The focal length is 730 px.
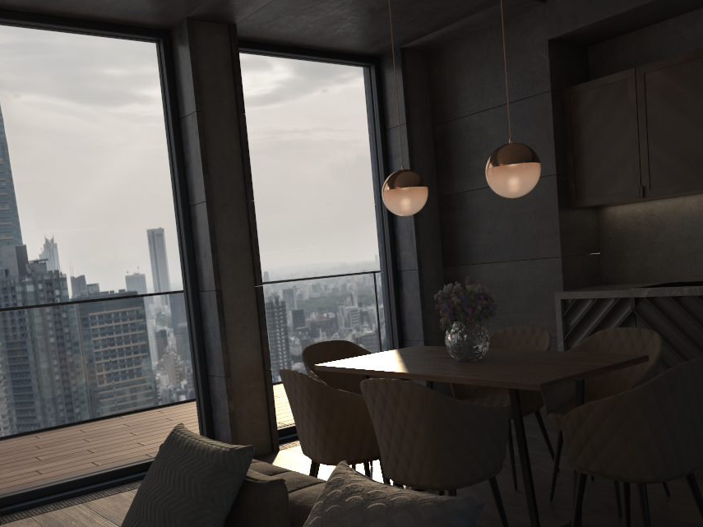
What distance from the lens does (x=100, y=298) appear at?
472 centimetres

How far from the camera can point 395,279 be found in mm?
6303

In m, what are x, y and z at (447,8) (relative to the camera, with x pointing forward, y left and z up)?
(5.33, -0.67, 1.77)

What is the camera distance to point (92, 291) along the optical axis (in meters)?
4.69

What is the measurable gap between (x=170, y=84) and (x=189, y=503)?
369 cm

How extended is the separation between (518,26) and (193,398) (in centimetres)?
362

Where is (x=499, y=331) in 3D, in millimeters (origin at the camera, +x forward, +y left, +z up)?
(4395, -892, -414)

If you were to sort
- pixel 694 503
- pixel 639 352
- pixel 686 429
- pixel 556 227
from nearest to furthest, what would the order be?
pixel 686 429 < pixel 694 503 < pixel 639 352 < pixel 556 227

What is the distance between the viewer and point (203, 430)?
511cm

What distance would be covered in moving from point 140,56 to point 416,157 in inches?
93.0

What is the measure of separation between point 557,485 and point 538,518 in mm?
860

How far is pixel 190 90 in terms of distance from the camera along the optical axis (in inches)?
196

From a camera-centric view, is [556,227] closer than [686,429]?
No

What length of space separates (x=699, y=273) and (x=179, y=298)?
3.62 m

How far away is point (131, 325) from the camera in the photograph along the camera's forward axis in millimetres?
4839

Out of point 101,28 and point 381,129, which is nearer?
point 101,28

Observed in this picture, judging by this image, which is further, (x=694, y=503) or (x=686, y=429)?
(x=694, y=503)

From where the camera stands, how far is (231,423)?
4.93 metres

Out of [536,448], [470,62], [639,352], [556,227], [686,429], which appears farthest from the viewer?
[470,62]

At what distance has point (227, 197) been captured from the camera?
16.6 ft

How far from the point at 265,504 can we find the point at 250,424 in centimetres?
311

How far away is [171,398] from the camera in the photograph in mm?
4976

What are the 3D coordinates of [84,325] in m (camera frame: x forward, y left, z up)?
(4.64, 1.73, -0.40)
